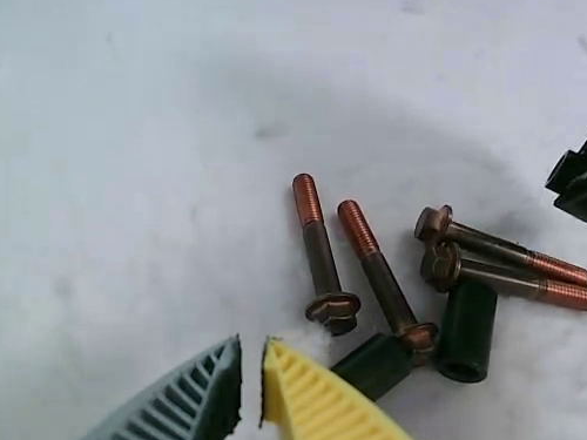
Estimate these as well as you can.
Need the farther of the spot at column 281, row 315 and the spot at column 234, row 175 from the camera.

the spot at column 234, row 175

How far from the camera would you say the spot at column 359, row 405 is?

approx. 0.107 m

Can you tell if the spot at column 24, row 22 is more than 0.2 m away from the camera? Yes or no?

yes

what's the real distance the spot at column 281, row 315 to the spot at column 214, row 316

approx. 0.028 m

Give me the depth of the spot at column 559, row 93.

approx. 0.327 m

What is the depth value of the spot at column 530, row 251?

approx. 0.243 m

